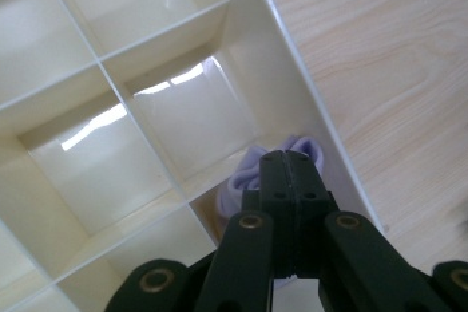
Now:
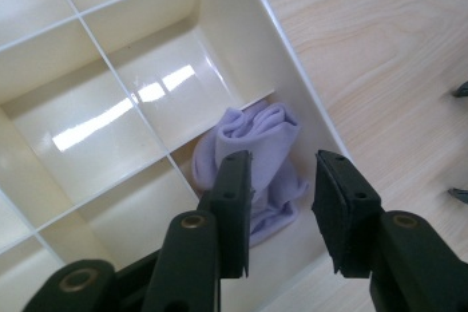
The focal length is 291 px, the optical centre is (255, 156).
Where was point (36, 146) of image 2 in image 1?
[53, 178]
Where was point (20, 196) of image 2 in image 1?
[38, 243]
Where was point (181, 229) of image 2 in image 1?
on the gripper
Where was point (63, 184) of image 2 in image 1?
[79, 215]
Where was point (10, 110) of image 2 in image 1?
[27, 141]
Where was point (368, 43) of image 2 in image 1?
[396, 66]
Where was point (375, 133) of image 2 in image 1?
[397, 161]
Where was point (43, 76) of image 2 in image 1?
[60, 109]
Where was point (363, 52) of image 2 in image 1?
[390, 76]
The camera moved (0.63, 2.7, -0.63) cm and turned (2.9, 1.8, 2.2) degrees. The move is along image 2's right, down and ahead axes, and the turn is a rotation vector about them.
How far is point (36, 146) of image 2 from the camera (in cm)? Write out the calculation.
In image 1: (53, 178)
Lens distortion: small
Without the rotation = (53, 178) rotated by (-2.9, -1.8, -2.2) degrees = (39, 202)
Parallax in y = 202 − 146 = 56 px
Pixels from centre = 202 − 156 = 46 px
Depth = (focal length × move down − pixels from centre × move ahead) / parallax = (291 × 2.7 − 46 × (-0.63)) / 56 = (785.7 − (-28.98)) / 56 = 814.68 / 56 = 14.5 cm
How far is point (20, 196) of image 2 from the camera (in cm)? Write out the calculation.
In image 1: (38, 243)
Lens distortion: small
Without the rotation = (38, 243) rotated by (-2.9, -1.8, -2.2) degrees = (23, 271)
Parallax in y = 271 − 196 = 75 px
Pixels from centre = 271 − 156 = 115 px
Depth = (focal length × move down − pixels from centre × move ahead) / parallax = (291 × 2.7 − 115 × (-0.63)) / 75 = (785.7 − (-72.45)) / 75 = 858.15 / 75 = 11.4 cm
